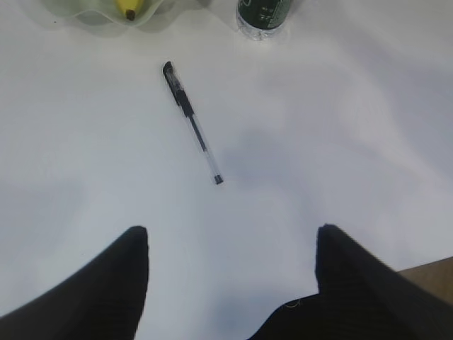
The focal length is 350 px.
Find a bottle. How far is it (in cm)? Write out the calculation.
Pixel: (262, 18)
Opposite edges: (237, 20), (284, 20)
Span in the image = 284 - 237 = 47 px
Real span ≈ 5.5 cm
Depth = focal length × real span / span in the image = 350 × 5.5 / 47 = 41.0 cm
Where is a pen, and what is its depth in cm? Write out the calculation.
Pixel: (175, 86)
Opposite edges: (165, 64), (221, 182)
Span in the image = √((221 - 165)² + (182 - 64)²) = 131 px
Real span ≈ 14.8 cm
Depth = focal length × real span / span in the image = 350 × 14.8 / 131 = 39.5 cm
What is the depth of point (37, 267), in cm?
33.0
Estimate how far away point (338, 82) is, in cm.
43.0
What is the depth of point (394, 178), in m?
0.409
